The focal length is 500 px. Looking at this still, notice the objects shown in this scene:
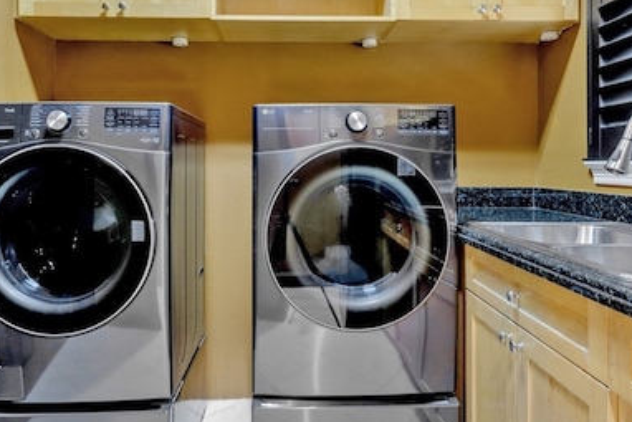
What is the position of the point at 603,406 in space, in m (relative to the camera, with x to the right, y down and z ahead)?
(0.56, 0.38, 1.01)

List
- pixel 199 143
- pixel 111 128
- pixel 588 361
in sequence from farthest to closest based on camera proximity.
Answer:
pixel 199 143 → pixel 111 128 → pixel 588 361

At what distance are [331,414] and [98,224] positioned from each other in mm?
946

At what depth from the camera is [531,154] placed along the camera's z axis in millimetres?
2418

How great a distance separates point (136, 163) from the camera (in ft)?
4.82

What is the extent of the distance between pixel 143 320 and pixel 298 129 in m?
0.76

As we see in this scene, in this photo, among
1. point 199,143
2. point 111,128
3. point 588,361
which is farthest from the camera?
point 199,143

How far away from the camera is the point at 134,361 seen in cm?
152

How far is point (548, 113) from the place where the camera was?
7.55 ft

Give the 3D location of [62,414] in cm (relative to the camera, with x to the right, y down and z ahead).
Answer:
(-78, 62, 153)

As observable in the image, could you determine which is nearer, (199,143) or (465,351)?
(465,351)

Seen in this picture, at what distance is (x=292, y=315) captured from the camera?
160cm

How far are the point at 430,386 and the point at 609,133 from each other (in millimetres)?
1144

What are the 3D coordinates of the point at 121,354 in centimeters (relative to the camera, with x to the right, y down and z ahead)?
(-60, 44, 152)

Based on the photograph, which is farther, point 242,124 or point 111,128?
point 242,124

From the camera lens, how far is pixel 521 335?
52.0 inches

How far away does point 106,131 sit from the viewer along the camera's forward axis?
146cm

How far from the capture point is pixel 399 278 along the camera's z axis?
1.63m

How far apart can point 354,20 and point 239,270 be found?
1.22 meters

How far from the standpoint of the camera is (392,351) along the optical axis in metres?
1.62

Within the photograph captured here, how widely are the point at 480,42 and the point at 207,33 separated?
4.08 feet

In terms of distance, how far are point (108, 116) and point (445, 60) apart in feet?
5.19
